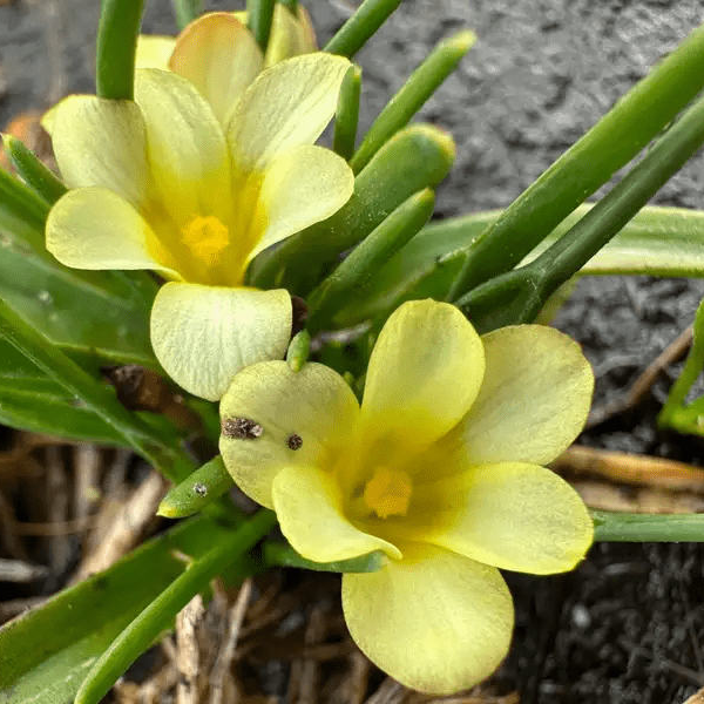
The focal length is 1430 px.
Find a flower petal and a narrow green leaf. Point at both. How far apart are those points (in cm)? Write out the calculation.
Flower petal: at (505, 516), depth ≈ 11.9 cm
Narrow green leaf: at (601, 217), depth ≈ 12.2 cm
Offset in the image plane ≈ 2.7 cm
Depth offset = 12.2 − 11.9 = 0.3 cm
Straight-line distance = √(offset in the image plane² + depth offset²) = √(2.7² + 0.3²) = 2.7 cm
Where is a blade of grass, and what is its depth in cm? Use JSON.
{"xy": [678, 527], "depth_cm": 12.3}
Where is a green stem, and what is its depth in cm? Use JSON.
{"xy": [413, 95], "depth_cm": 13.8}
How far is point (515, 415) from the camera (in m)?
0.124
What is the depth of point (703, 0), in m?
0.184
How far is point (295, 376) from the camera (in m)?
0.119
